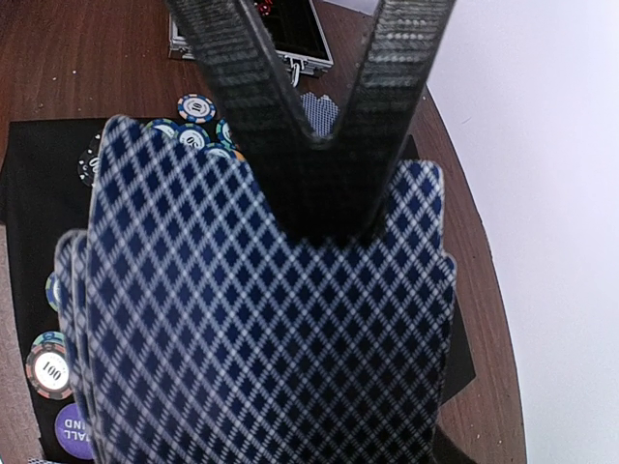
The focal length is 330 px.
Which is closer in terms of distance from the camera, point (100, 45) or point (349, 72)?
point (100, 45)

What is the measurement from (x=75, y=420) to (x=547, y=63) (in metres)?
0.722

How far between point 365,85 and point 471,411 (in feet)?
1.687

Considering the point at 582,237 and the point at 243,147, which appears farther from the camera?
the point at 582,237

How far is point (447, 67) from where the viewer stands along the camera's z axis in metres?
0.541

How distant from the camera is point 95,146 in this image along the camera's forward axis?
0.763 feet

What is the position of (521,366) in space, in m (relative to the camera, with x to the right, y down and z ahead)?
(0.385, 0.256, 0.488)

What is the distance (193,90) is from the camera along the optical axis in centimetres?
31.0

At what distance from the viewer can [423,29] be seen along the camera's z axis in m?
0.038

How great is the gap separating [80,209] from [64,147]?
2.31 inches

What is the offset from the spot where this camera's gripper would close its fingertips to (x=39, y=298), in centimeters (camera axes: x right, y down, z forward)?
(-21.3, -0.2, 9.5)

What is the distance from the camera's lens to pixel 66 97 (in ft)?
0.769

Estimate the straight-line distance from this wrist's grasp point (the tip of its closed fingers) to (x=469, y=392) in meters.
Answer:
0.429

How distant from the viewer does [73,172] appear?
0.222 meters

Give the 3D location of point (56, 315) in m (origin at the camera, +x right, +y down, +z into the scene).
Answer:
(-0.198, 0.066, 0.192)

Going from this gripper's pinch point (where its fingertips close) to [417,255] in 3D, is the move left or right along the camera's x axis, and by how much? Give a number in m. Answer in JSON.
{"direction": "right", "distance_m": 0.017}

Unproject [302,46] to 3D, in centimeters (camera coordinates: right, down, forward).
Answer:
(-1.5, -23.0, 37.1)

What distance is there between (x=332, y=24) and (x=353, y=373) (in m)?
0.554

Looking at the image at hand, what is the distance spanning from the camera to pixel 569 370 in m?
0.413

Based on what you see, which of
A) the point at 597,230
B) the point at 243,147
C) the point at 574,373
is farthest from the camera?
the point at 574,373

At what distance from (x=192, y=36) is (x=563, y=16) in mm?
597

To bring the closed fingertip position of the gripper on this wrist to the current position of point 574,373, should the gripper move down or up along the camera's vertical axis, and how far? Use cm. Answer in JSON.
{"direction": "down", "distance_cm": 19.5}

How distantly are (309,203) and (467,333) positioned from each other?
472 mm

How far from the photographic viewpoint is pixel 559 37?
1.171 feet

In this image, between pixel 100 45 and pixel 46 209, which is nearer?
pixel 46 209

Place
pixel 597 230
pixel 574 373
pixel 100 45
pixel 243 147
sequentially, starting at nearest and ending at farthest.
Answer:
pixel 243 147 < pixel 100 45 < pixel 597 230 < pixel 574 373

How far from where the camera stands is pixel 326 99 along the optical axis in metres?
0.393
